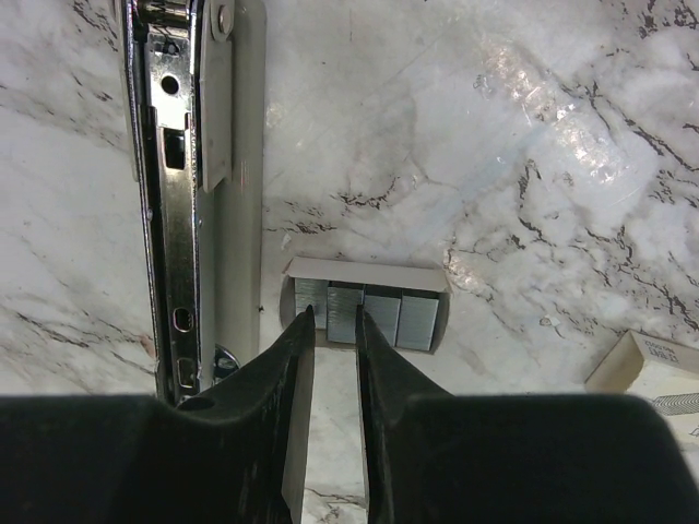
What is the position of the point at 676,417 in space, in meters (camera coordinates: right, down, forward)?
(0.122, 0.058, 0.159)

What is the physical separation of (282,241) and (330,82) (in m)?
0.056

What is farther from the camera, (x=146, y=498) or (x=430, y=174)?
(x=430, y=174)

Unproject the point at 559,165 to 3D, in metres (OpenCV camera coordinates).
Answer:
(0.064, -0.030, 0.131)

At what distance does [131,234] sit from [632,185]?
0.555 feet

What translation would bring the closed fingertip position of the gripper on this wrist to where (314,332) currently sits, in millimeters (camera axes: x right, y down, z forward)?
(-8, 5, 7)

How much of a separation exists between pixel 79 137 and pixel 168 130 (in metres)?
0.051

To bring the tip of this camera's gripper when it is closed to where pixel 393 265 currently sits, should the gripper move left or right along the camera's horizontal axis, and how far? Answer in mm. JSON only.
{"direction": "right", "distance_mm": 21}

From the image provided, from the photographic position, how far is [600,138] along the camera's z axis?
0.126m

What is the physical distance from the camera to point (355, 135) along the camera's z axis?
13.1cm

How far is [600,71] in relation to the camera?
117 mm

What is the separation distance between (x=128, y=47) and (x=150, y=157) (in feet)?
0.086

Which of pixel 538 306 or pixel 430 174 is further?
pixel 538 306

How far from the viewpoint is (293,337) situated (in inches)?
4.61

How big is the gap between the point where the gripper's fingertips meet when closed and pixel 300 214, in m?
0.038

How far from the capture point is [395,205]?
141 millimetres

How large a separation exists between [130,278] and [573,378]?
18.1 centimetres

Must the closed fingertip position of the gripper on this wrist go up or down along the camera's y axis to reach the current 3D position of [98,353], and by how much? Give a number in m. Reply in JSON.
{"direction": "down", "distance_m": 0.019}

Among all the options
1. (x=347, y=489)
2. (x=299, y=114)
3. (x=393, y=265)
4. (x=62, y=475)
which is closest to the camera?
(x=62, y=475)

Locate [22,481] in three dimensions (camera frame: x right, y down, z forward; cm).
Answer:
(-2.4, 1.6, 3.1)

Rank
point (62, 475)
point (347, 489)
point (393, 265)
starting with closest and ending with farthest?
1. point (62, 475)
2. point (393, 265)
3. point (347, 489)

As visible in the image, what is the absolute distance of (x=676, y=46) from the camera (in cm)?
11.2

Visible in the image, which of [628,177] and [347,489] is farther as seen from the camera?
[347,489]

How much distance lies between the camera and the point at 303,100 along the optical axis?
0.126 meters

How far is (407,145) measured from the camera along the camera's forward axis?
0.131 meters

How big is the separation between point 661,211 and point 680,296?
0.037 meters

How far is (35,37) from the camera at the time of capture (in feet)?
0.402
